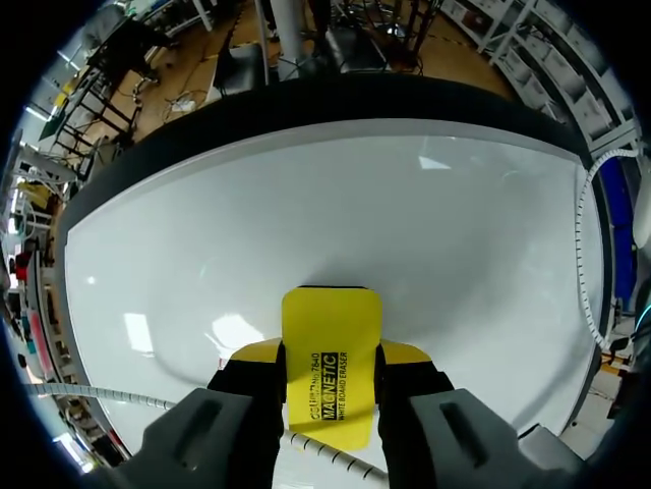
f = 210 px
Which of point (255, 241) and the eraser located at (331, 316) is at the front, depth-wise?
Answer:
the eraser located at (331, 316)
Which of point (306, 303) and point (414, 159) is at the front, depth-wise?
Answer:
point (306, 303)
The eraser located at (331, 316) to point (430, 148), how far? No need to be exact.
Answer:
about 13 cm
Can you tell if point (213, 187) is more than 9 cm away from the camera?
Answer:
yep
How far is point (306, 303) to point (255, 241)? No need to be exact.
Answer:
about 6 cm
